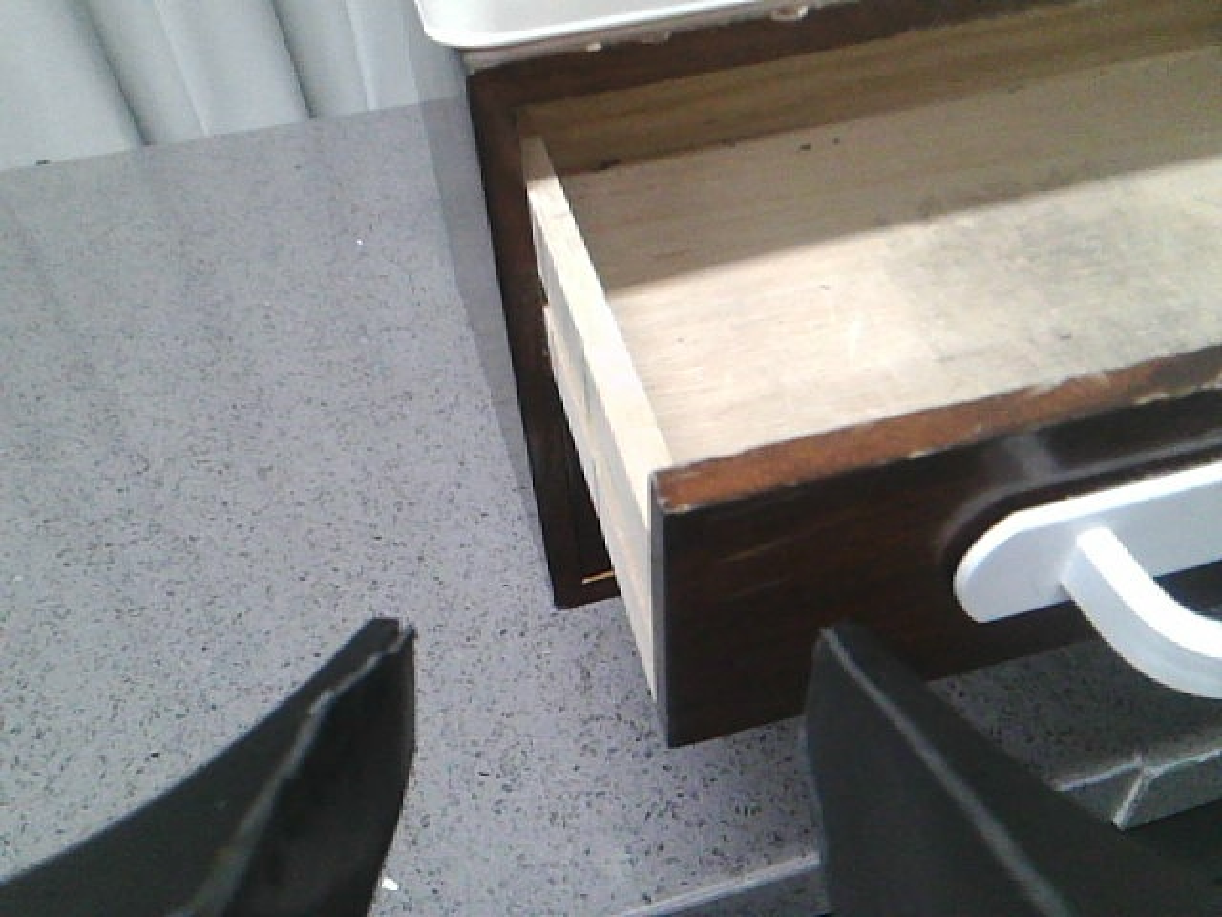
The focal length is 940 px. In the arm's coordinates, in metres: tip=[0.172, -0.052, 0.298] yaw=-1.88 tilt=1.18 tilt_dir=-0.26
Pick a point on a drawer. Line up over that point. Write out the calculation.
Drawer: at (800, 574)
Spot straight below the gripper: below the image
Error right in the image ≈ 0.032 m
Error up in the image ≈ 0.043 m
Image right, in the arm's axes = (cos(yaw), sin(yaw)) = (cos(-1.88), sin(-1.88)) = (-0.304, -0.953)
Image up, in the arm's axes = (-sin(yaw), cos(yaw)) = (0.953, -0.304)
Move = error right × image right + error up × image up = 0.032 × (-0.304, -0.953) + 0.043 × (0.953, -0.304) = (0.031, -0.044) m
Target = tip + move = (0.172, -0.052) + (0.031, -0.044) = (0.203, -0.096) m
Distance to move = √(0.031² + (-0.044)²) = 0.054 m
Already lined up (within 0.02 m)? 0.054 ≥ 0.02, so no
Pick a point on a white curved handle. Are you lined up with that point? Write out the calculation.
White curved handle: at (1108, 574)
Spot straight below the gripper: below the image
Error right in the image ≈ 0.085 m
Error up in the image ≈ 0.042 m
Image right, in the arm's axes = (cos(yaw), sin(yaw)) = (cos(-1.88), sin(-1.88)) = (-0.304, -0.953)
Image up, in the arm's axes = (-sin(yaw), cos(yaw)) = (0.953, -0.304)
Move = error right × image right + error up × image up = 0.085 × (-0.304, -0.953) + 0.042 × (0.953, -0.304) = (0.014, -0.094) m
Target = tip + move = (0.172, -0.052) + (0.014, -0.094) = (0.186, -0.146) m
Distance to move = √(0.014² + (-0.094)²) = 0.095 m
Lined up (within 0.02 m)? 0.095 ≥ 0.02, so no
